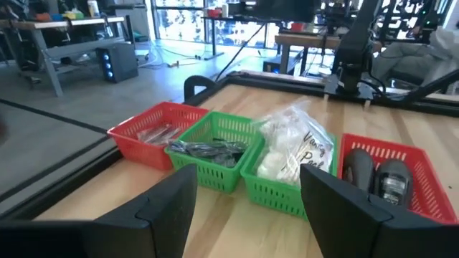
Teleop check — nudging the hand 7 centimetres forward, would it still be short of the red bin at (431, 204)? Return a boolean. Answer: true
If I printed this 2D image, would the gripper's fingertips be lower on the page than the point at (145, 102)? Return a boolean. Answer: true
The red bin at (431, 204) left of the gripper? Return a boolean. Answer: false
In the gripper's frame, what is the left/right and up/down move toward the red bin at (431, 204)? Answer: right by 22.5 centimetres; down by 11.8 centimetres
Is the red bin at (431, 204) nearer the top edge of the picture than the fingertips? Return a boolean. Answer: false
